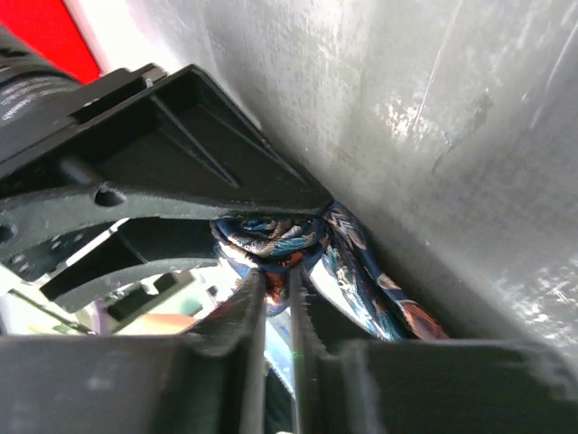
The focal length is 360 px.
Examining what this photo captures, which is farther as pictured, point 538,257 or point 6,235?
point 6,235

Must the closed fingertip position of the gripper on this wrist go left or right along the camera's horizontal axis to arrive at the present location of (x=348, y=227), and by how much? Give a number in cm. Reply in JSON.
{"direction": "right", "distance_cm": 2.6}

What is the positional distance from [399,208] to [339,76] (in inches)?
1.71

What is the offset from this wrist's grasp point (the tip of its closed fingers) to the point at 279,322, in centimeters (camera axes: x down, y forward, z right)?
(9.9, 26.4, -0.7)

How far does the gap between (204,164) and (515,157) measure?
0.10m

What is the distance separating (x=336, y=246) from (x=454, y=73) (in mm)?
85

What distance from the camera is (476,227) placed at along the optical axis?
8.9cm

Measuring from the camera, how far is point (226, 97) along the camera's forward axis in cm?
15.0

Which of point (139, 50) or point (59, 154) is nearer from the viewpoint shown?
point (59, 154)

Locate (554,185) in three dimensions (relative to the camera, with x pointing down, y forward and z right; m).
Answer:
(-0.007, 0.067, 0.051)

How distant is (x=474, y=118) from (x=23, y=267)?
0.17 m

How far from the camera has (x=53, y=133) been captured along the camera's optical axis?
0.12 m

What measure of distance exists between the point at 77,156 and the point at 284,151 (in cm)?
8.0

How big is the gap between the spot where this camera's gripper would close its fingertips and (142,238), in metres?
0.07

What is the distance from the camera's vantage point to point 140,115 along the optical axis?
0.447 feet

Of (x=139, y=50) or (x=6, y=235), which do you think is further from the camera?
(x=139, y=50)

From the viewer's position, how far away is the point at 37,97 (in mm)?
136

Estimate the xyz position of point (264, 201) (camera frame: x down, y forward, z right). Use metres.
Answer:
(-0.007, 0.135, -0.009)

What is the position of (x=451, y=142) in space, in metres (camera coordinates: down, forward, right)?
(-0.018, 0.081, 0.037)

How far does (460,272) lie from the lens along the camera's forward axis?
0.338 ft

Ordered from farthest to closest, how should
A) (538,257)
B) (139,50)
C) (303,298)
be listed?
(139,50) > (303,298) > (538,257)

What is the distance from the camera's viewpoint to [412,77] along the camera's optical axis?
7.9cm

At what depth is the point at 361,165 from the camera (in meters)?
0.11

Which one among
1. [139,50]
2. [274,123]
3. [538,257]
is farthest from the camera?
[139,50]

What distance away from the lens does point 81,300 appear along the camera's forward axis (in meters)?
0.17

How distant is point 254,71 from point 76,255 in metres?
0.12

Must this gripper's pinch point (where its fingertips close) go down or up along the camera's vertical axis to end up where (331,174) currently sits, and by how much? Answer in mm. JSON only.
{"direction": "up", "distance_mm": 37}
